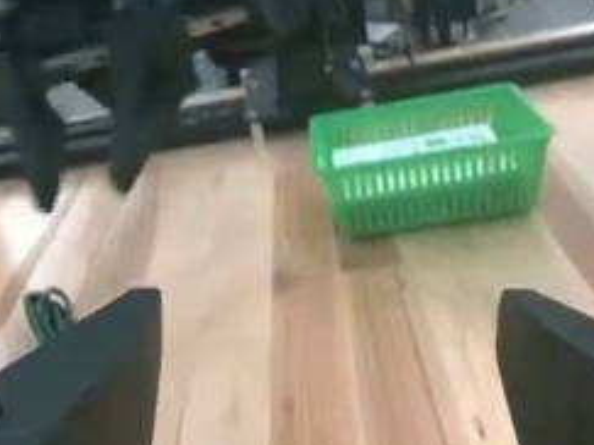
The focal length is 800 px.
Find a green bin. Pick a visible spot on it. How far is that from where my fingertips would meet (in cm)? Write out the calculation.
Where the fingertips would meet: pixel (334, 317), depth ≈ 10.9 cm
Green bin: pixel (431, 162), depth ≈ 49.7 cm
Ahead = object depth − fingertip depth = 49.7 − 10.9 = 38.8 cm
Right of the fingertips ≈ 9.8 cm
Down from the fingertips ≈ -3.1 cm
Distance = √(ahead² + right² + down²) = √(38.8² + 9.8² + (-3.1)²) = 40.1 cm
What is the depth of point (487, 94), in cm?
58.5
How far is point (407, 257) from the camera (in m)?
0.496
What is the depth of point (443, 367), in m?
0.390
